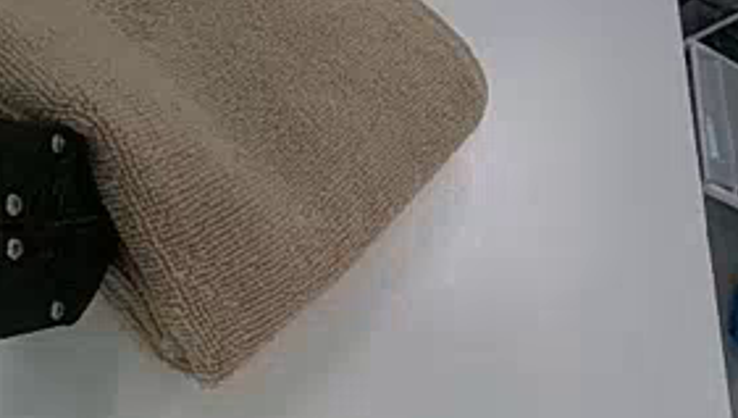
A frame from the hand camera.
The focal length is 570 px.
depth of the surface at (x=53, y=385)
(in mm) A rough figure will do. Spell it out. One hundred sixty-nine millimetres.
Give me the range from the camera to the surface at (x=734, y=124). (in mm) A rough figure will do. Spell it out. One thousand eight hundred thirteen millimetres.
How far off is the surface at (x=684, y=243) from whoever took this picture in mm? A rough figure will do. Spell it out. Three hundred thirty-three millimetres.
Give an estimate of the distance between the surface at (x=644, y=69) and the surface at (x=53, y=385). (in mm) A rough figure will do. Spell it out. Three hundred sixty-one millimetres.
For this image, determine the depth of the surface at (x=723, y=130). (in mm) A rough figure will do. Spell it out. One thousand seven hundred eighty-six millimetres.
how far the surface at (x=710, y=85) from the surface at (x=734, y=124)
(in mm) A rough figure will do. Spell it out. One hundred forty-two millimetres.
What's the length of the vector from the surface at (x=723, y=130) to the surface at (x=684, y=243) in mm? A rough figure will do. Spell it out. One thousand seven hundred four millimetres.
